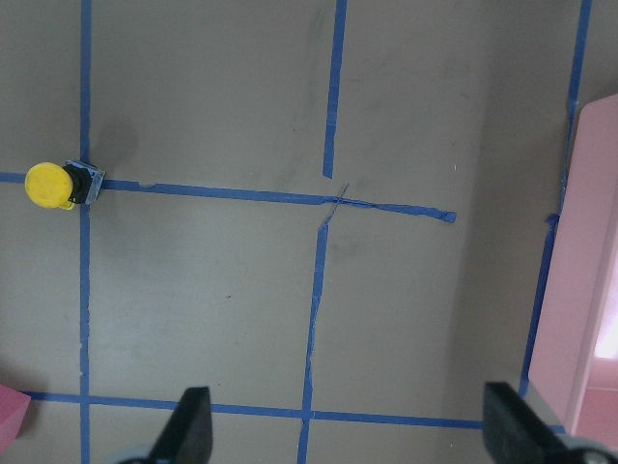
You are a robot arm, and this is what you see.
Query: Taking max over x of the image's centre point and the pink cube at 14,401, which would be picked, the object or the centre?
Result: the centre
Query: Would turning the camera left swing it toward or away from the yellow cap at 48,181?
Result: toward
Query: If pixel rows were numbered from the bottom of the photo upward, which of the pink cube at 14,401 or the yellow cap at 48,181 would sit on a higher-numbered row?
Result: the yellow cap
